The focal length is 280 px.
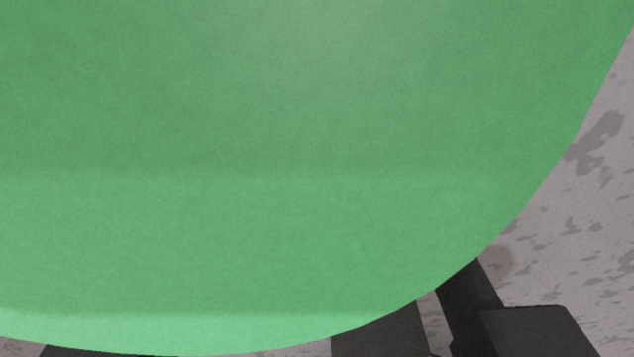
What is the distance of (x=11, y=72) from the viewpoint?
1.0cm

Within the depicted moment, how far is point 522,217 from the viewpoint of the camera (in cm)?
10.6

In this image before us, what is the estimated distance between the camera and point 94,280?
2.0 cm

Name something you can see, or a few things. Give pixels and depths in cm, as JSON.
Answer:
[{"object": "cylinder", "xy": [271, 158], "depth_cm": 1.3}]

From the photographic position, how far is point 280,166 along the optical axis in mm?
13

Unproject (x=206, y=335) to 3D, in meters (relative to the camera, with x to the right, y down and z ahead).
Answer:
(-0.010, 0.015, 0.026)

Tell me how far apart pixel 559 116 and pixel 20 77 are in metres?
0.02

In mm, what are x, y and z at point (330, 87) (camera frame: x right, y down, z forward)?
(1, -4, 11)

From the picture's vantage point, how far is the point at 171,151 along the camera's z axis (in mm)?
13

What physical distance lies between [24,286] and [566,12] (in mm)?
34

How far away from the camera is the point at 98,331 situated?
0.03 m

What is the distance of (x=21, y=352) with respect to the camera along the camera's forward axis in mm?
192

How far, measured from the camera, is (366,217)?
0.02 meters
